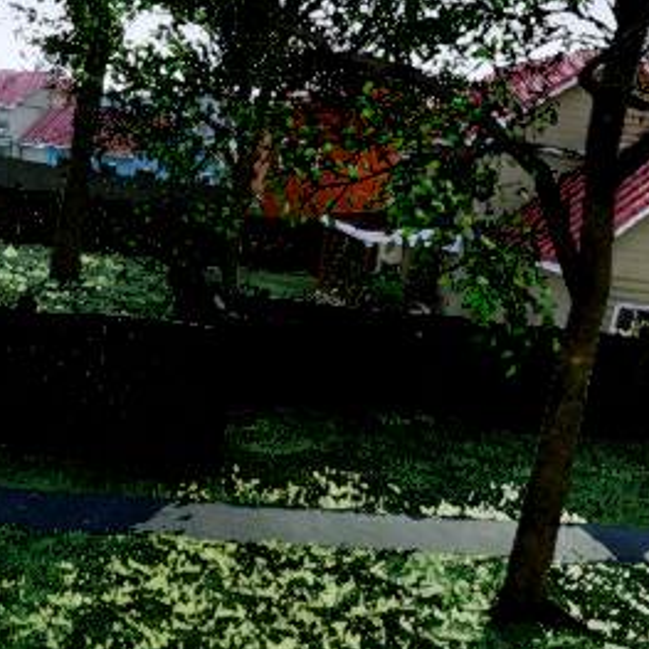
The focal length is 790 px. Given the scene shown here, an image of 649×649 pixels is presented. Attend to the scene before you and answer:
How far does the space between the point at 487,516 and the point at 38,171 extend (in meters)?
51.4

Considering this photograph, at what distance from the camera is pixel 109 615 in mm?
8539

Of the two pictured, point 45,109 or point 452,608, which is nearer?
point 452,608

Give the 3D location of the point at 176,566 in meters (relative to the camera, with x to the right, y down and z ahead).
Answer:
(-1.91, 3.08, 9.73)

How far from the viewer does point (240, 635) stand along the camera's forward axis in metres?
8.71

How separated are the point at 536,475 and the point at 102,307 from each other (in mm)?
16043

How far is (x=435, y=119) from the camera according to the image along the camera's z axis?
23.3ft

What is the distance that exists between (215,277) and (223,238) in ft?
11.6

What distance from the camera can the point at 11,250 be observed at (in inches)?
1224

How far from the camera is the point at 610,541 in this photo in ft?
42.0

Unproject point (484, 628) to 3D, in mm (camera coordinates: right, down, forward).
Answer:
(1921, 3751, 9775)

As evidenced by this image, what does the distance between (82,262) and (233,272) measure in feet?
27.4

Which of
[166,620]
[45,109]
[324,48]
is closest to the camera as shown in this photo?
[166,620]

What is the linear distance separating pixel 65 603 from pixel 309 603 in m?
2.89

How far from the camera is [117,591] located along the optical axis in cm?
904

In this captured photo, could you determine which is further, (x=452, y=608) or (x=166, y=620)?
(x=452, y=608)

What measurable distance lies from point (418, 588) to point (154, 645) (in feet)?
12.3

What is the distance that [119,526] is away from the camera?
10.5 metres

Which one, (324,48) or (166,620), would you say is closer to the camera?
(166,620)

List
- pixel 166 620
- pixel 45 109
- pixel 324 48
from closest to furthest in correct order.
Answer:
pixel 166 620 → pixel 324 48 → pixel 45 109

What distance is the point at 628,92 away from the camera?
808cm

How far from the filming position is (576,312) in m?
9.65

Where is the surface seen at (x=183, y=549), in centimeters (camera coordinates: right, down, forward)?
(-191, 301, 1023)
